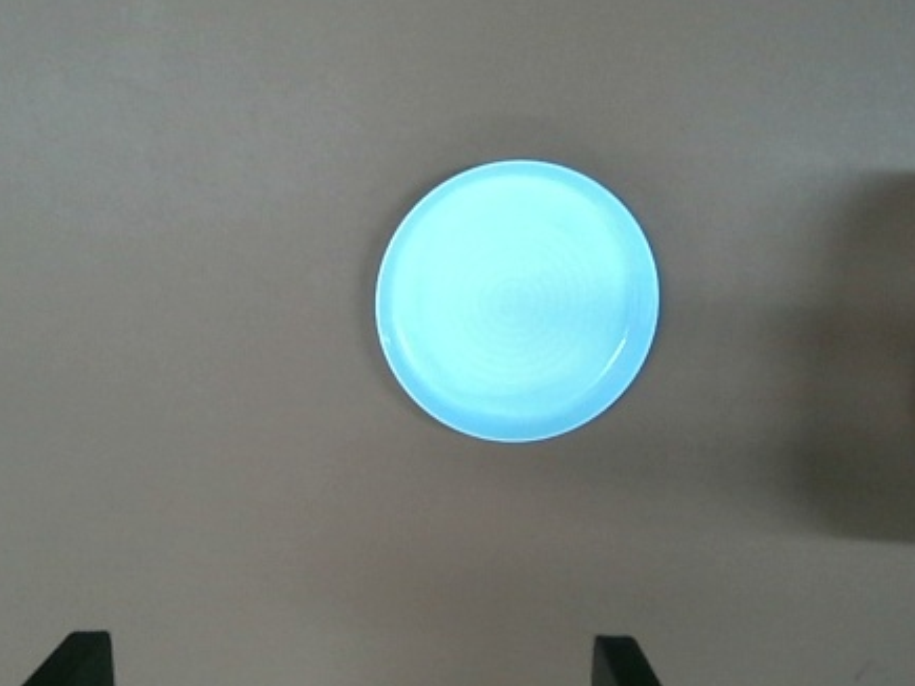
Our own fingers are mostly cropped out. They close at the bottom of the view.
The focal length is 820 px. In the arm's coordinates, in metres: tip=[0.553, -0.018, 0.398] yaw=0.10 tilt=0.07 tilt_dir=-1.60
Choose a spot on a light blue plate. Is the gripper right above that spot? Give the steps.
Light blue plate: pixel (519, 271)
Spot straight below the gripper: (393, 374)
Gap right in the image ≈ 0.085 m
Gap up in the image ≈ 0.067 m
Image right, in the arm's axes = (cos(yaw), sin(yaw)) = (cos(0.10), sin(0.10)) = (0.995, 0.100)
Image up, in the arm's axes = (-sin(yaw), cos(yaw)) = (-0.100, 0.995)
Move = gap right * image right + gap up * image up = 0.085 * (0.995, 0.100) + 0.067 * (-0.100, 0.995) = (0.078, 0.075) m
Goal = tip + move = (0.553, -0.018) + (0.078, 0.075) = (0.631, 0.057) m
Length of the move = sqrt(0.078^2 + 0.075^2) = 0.108 m
Lined up (within 0.02 m)? 0.108 >= 0.02, so no
